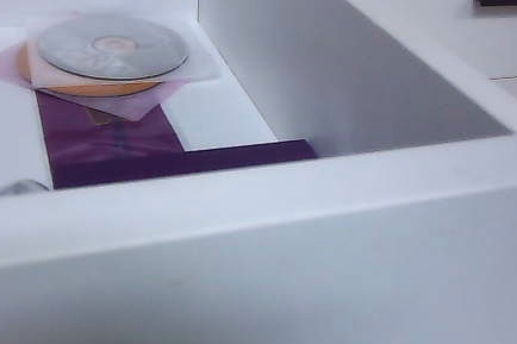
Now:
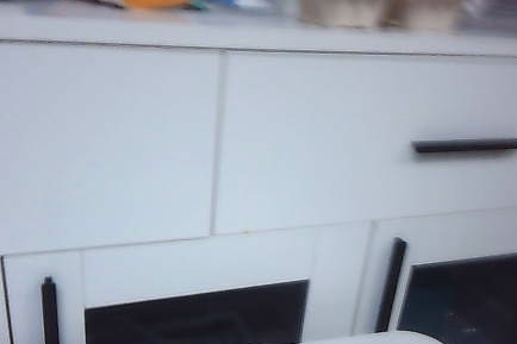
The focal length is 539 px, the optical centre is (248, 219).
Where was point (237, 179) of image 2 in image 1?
hidden
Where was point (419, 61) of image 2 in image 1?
out of view
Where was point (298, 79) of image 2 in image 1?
out of view
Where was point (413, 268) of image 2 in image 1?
hidden
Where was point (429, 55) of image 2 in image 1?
out of view
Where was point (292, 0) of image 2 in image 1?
out of view
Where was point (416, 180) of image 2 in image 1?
[473, 39]
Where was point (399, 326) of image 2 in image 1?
hidden
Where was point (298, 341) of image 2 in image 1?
hidden
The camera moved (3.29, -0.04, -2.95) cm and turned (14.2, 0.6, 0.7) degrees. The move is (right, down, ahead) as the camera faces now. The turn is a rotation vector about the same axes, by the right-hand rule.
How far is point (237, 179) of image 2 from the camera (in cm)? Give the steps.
Same point in image 1: hidden, so can't triangulate
Depth: about 55.4 cm
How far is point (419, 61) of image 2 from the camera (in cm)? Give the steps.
Same point in image 1: out of view, so can't triangulate
Depth: about 56.4 cm
